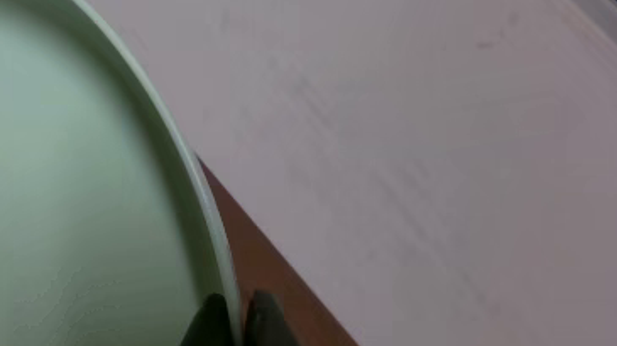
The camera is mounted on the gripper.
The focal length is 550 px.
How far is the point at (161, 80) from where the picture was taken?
0.570 meters.
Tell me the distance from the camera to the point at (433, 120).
0.487 meters.
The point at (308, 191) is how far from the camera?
0.552 meters.
